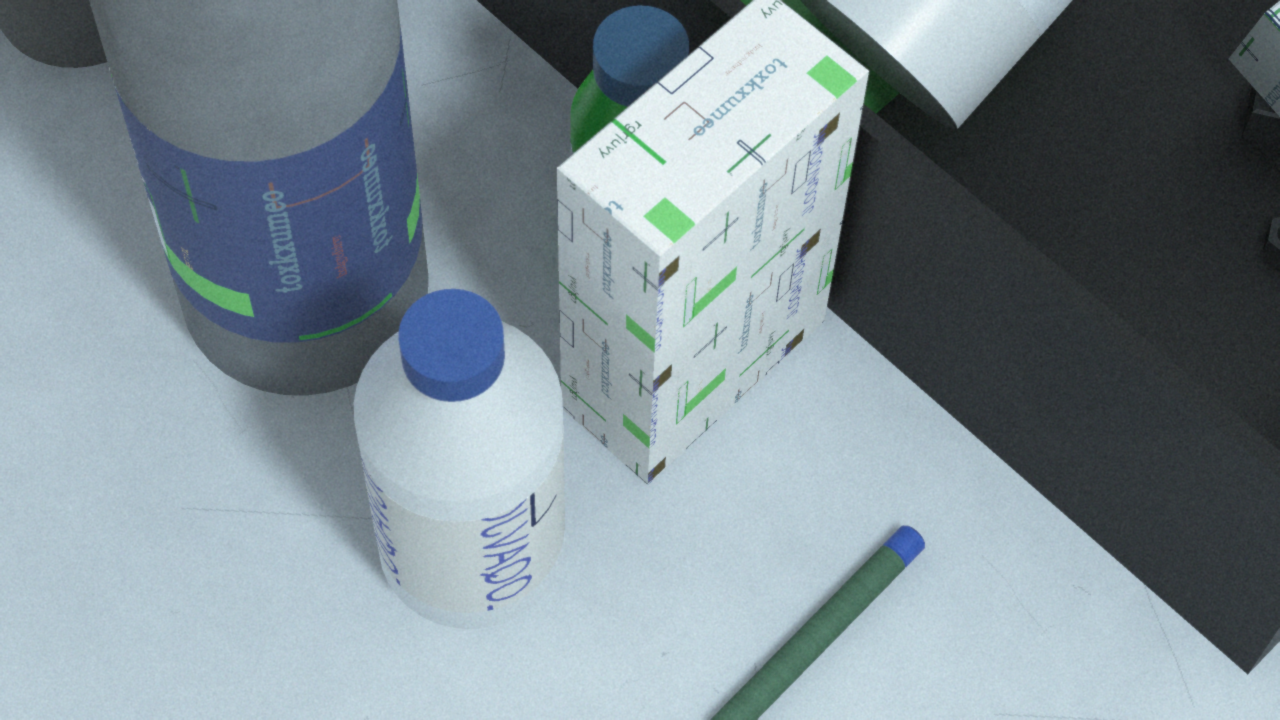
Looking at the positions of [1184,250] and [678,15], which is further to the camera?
[1184,250]

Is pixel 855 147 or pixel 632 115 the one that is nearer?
pixel 632 115

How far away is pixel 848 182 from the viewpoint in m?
0.813

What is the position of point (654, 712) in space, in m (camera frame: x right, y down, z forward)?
(0.005, 0.116, 0.831)

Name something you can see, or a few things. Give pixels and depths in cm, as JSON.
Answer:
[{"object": "bottle", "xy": [463, 462], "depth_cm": 74.3}]

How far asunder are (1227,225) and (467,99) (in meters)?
0.281

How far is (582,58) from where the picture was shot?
920mm

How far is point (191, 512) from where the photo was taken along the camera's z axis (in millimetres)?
860

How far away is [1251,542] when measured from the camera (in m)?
0.780

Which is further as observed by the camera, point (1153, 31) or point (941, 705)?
point (1153, 31)

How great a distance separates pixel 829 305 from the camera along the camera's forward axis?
899 mm

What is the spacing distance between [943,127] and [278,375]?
261mm

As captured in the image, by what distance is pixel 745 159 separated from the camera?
2.428ft

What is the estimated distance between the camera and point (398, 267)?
0.844 meters

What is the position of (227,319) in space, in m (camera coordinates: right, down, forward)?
(-0.137, -0.013, 0.839)

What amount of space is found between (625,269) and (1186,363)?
24.2 centimetres

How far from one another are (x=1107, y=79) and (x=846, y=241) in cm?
15.1

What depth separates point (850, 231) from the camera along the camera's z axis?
848 mm
